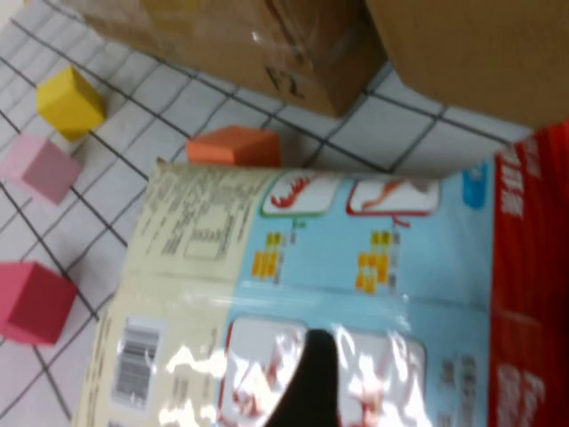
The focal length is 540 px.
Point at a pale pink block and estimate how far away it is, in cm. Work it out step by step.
Position in the image: (40, 169)
Edge pixels: (28, 188), (53, 143)
Span in the image = sqrt((53 - 28)^2 + (188 - 143)^2) = 51 px
Actual span ≈ 3.4 cm
Depth = focal length * actual span / span in the image = 540 * 3.4 / 51 = 36.0 cm
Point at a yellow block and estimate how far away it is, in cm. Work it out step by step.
Position in the image: (71, 100)
Edge pixels: (46, 81), (93, 128)
Span in the image = sqrt((93 - 46)^2 + (128 - 81)^2) = 66 px
Actual span ≈ 5.1 cm
Depth = focal length * actual span / span in the image = 540 * 5.1 / 66 = 41.7 cm
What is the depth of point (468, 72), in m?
0.238
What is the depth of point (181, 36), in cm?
32.2
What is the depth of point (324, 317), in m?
0.168
